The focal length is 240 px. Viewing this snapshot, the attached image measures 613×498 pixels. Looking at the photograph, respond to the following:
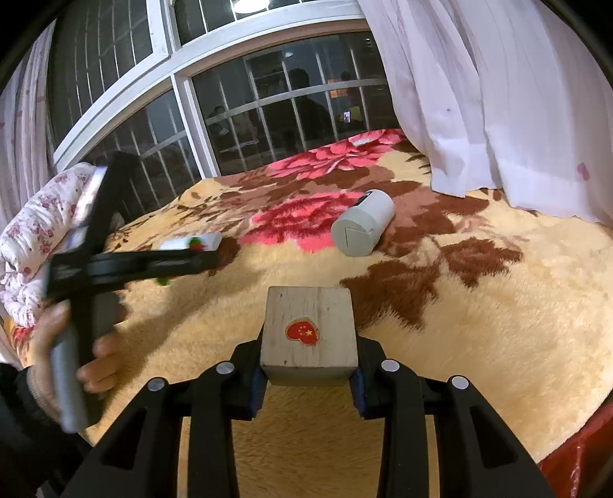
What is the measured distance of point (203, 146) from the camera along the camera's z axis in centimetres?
58.6

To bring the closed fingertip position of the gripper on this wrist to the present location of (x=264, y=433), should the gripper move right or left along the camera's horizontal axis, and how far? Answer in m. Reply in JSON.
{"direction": "left", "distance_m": 0.023}

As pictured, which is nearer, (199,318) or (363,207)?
(199,318)

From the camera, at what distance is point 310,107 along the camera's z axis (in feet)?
2.050

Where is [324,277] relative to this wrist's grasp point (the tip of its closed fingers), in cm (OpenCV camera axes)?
(1.4, -2.5, 9.4)

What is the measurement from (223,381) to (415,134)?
482 mm

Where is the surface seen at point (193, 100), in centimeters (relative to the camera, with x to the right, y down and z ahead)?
(-33.5, -48.0, 50.0)

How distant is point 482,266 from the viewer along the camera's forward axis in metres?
0.162

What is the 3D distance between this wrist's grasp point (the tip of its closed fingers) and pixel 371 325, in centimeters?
3.9

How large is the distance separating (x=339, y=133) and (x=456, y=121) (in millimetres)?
469

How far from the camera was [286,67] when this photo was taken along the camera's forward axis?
54.1cm

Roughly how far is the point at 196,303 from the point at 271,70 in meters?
0.727

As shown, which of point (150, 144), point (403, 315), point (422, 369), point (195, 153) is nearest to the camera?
point (422, 369)

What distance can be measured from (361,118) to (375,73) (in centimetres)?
17.0

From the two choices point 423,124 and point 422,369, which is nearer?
point 422,369

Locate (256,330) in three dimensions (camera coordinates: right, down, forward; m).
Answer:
(-0.038, 0.047, 0.165)

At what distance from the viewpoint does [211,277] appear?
0.283 meters

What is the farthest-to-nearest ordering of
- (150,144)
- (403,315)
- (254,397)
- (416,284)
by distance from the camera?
(150,144) → (416,284) → (403,315) → (254,397)

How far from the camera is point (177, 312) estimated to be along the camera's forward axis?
0.721 feet

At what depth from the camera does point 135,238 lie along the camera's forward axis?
0.506 meters

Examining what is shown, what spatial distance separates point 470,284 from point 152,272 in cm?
22.8

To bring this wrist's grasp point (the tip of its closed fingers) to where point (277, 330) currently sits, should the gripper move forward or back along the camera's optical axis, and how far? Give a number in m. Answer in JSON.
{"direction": "back", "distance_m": 0.044}

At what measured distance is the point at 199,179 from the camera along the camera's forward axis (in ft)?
2.567

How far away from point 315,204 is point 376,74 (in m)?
0.577

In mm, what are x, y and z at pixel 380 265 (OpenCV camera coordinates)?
(64, 0, 204)

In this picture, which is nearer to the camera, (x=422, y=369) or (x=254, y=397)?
(x=254, y=397)

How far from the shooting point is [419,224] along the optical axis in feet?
0.865
